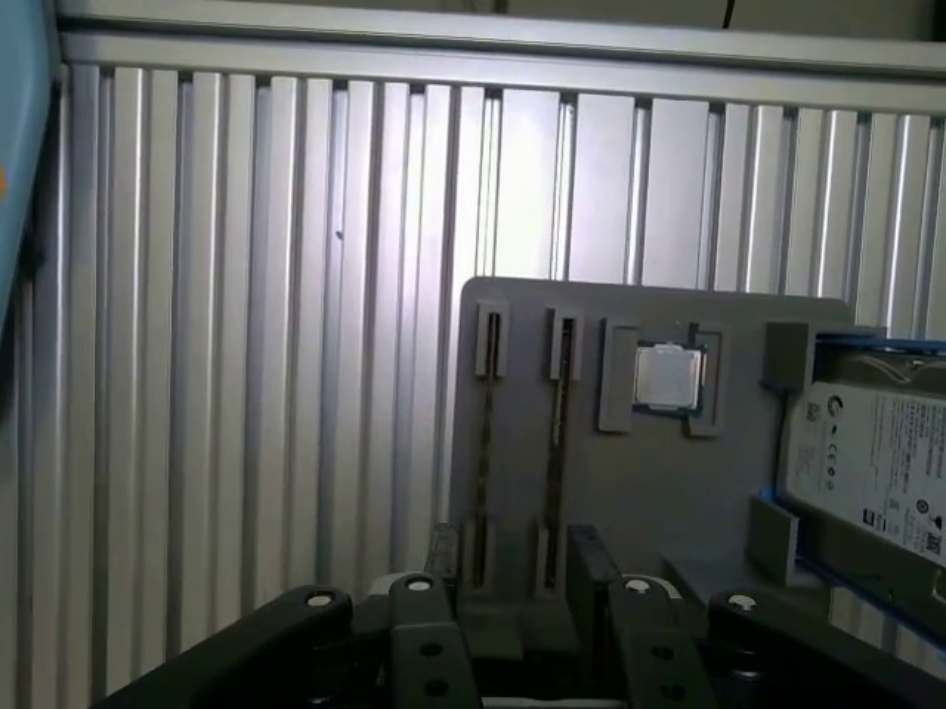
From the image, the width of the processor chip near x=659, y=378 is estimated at 3 cm.
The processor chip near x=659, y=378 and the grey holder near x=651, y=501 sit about 7 cm from each other.
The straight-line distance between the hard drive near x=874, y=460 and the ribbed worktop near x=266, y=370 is 29 cm.
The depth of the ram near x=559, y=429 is 30 cm.
